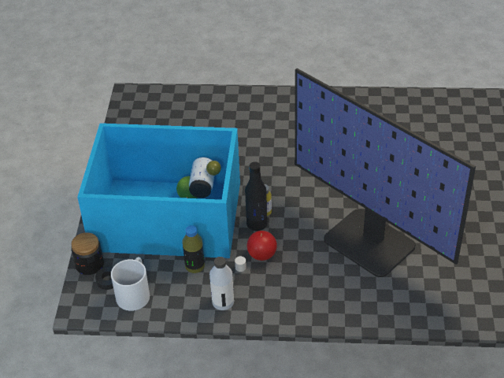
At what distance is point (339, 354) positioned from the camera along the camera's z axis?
3243mm

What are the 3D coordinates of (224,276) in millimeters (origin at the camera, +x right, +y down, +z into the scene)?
(-72, 224, 2487)

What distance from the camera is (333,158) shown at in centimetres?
262.1

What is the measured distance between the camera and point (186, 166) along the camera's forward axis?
286.4 cm

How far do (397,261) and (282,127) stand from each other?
655mm

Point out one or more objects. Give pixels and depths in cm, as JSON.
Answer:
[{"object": "monitor", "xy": [379, 179], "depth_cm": 252.4}, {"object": "jar", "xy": [87, 253], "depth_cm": 261.0}]

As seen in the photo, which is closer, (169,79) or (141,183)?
(141,183)

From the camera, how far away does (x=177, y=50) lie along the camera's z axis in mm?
4473

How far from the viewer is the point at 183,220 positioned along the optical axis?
2606mm

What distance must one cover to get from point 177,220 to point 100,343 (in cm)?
88.5

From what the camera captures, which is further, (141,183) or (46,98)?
(46,98)

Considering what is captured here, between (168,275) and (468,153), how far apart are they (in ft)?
3.32

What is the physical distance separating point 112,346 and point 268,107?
97.3 centimetres

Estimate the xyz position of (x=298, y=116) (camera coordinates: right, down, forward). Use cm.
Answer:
(12.8, -19.8, 262.9)

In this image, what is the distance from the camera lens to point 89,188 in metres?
2.65

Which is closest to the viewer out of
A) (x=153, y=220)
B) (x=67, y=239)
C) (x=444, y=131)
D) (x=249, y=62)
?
(x=153, y=220)

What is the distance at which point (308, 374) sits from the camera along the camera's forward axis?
3.19 meters

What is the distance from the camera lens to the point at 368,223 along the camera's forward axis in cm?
268.4
